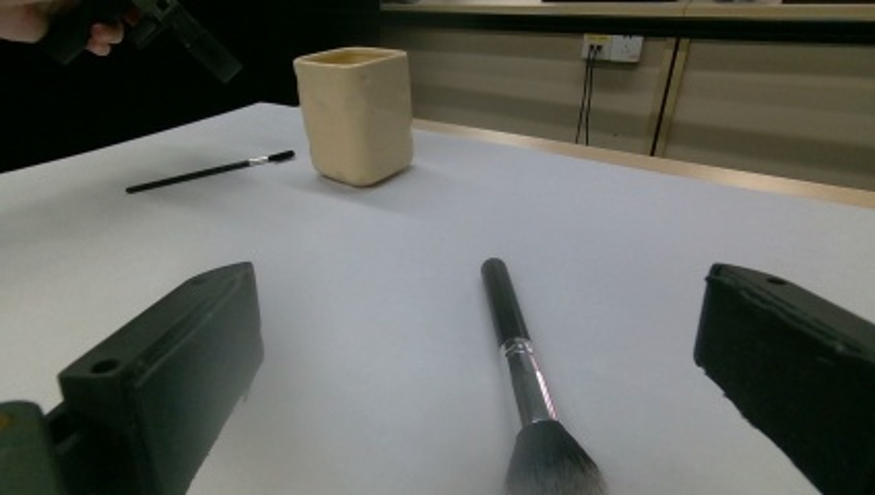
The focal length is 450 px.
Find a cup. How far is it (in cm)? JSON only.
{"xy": [353, 79], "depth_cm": 35.8}
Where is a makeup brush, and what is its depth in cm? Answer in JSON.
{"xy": [554, 469], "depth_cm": 15.2}
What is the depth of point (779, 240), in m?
0.315
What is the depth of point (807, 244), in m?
0.310
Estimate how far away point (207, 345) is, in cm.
6.9
